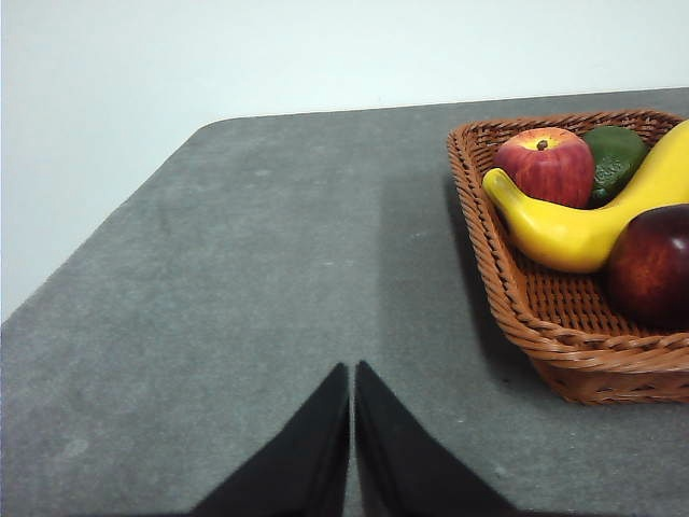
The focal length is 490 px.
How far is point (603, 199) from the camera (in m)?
0.358
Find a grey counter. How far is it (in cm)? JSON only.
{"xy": [269, 269], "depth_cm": 37.4}
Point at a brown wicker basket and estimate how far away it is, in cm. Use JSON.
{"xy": [561, 350], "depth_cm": 20.2}
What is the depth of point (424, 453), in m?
0.080
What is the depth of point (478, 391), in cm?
26.0
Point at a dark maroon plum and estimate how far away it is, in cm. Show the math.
Location: (654, 265)
Endpoints: (647, 211), (647, 325)
Apparent size = 325 - 211 = 114 px
Real size ≈ 6.2 cm
Distance = focal length · real size / apparent size = 490 · 6.2 / 114 = 26.6 cm
